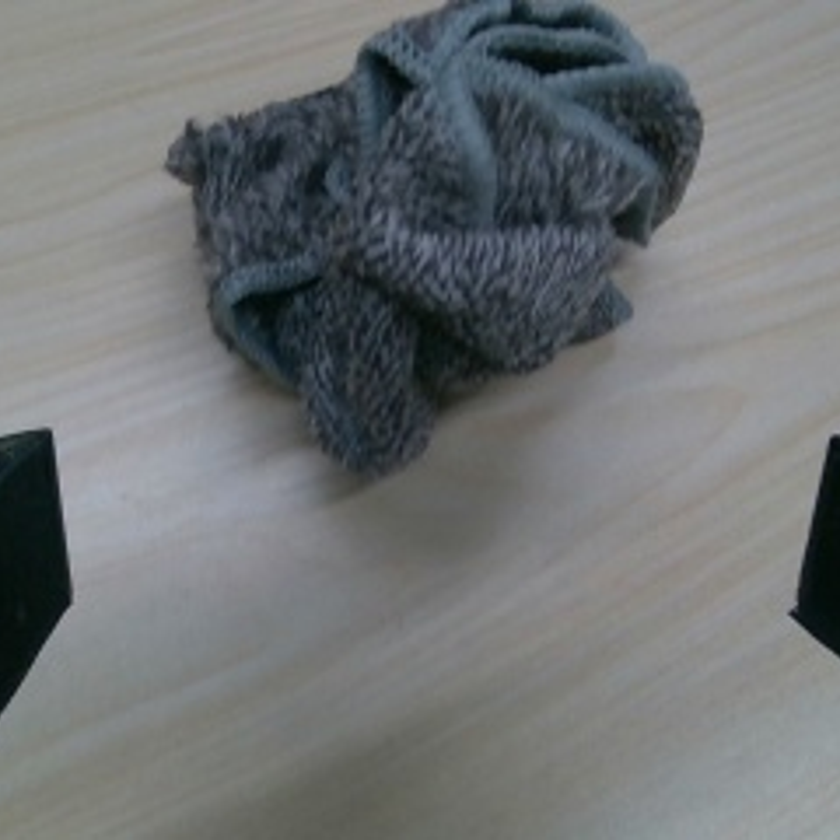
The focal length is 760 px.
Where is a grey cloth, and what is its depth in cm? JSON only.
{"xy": [428, 201], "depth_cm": 11.9}
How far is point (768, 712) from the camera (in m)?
0.152
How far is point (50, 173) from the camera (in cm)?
22.0
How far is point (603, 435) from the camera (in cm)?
18.1
